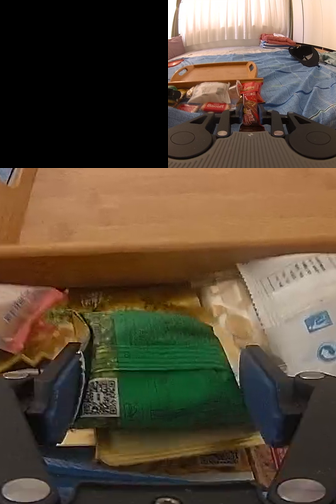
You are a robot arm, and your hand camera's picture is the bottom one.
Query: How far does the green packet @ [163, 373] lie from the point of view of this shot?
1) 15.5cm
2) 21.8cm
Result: 1) 15.5cm
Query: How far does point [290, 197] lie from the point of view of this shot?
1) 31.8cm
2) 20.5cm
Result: 1) 31.8cm
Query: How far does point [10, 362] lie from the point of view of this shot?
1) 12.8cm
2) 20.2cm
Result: 2) 20.2cm
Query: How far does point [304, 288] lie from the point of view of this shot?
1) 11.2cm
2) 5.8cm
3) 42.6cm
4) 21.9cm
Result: 4) 21.9cm
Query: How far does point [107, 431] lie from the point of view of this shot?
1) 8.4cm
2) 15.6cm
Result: 2) 15.6cm
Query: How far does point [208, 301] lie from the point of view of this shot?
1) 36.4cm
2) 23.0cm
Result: 2) 23.0cm
